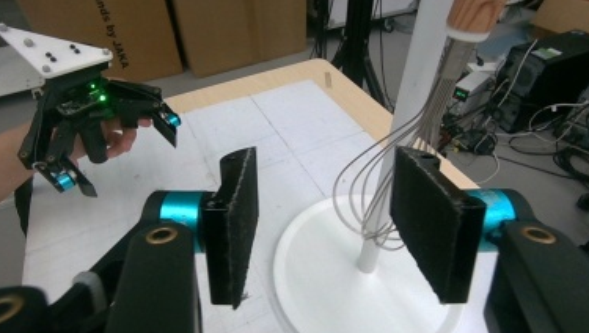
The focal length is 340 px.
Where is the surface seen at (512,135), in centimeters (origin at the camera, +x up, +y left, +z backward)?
(13.8, -98.2, -153.7)

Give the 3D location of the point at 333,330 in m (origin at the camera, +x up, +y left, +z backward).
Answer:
(-0.157, -0.038, -0.328)

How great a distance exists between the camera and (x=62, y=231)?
435mm

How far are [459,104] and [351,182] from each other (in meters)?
1.298

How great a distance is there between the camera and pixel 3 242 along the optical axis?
120.5cm

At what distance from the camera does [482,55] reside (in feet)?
6.637

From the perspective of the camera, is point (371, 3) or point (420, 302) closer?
point (420, 302)

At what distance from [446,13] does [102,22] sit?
5.976 ft

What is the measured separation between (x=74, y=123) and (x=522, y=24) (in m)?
2.855

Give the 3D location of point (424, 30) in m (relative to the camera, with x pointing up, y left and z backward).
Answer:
(0.075, -0.072, -0.187)

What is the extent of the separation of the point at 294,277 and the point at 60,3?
5.611 ft

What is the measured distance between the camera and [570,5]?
2.000m

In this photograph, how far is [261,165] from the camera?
0.516 m

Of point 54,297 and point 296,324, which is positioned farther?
point 54,297

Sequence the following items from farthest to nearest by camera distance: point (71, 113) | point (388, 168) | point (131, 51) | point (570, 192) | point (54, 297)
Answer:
point (131, 51) → point (570, 192) → point (54, 297) → point (71, 113) → point (388, 168)

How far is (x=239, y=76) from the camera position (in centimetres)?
190.6

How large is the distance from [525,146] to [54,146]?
1.707 metres

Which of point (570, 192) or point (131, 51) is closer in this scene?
point (570, 192)

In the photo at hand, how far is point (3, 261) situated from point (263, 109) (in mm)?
1166

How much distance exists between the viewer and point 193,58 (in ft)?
5.937

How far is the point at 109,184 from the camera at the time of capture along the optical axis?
1.622 ft

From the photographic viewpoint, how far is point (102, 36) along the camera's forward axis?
1.623 metres

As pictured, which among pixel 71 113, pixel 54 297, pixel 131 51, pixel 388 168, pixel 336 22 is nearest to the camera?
pixel 388 168
